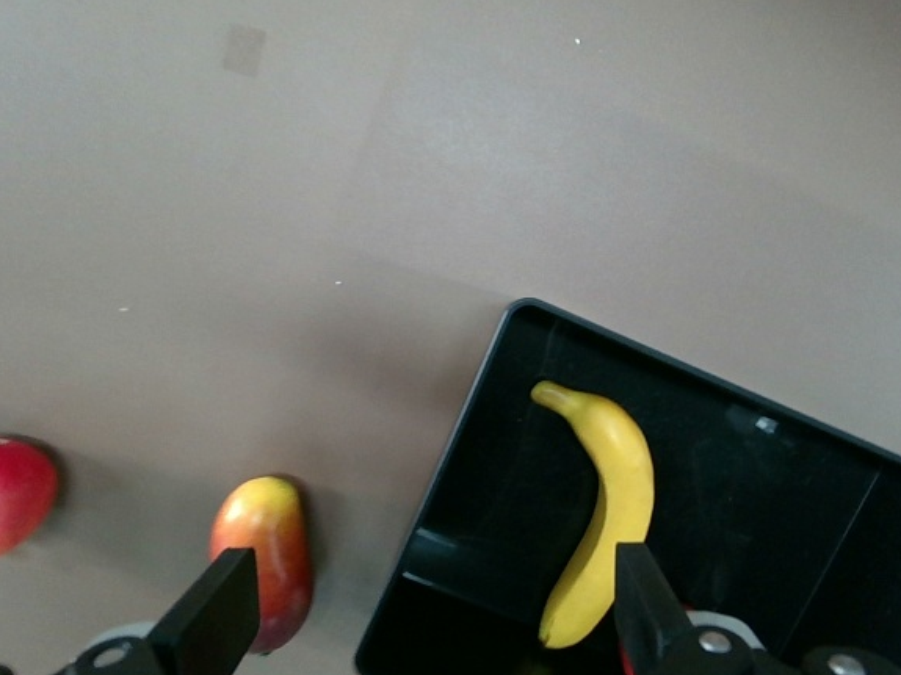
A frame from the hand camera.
**A person stands across from the camera looking straight at it. To that person, is the apple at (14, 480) on the left or right side of the banana?**
right

**Which side of the banana needs a block so the apple can't slide sideways into it, right or left, from the camera's view?**
left

**Rotating the image by a half turn, which half holds the glossy black tray at (792, 527), right or left?**
left

**Is the part of the glossy black tray at (792, 527) lost if only the right half of the frame is kept?**
no

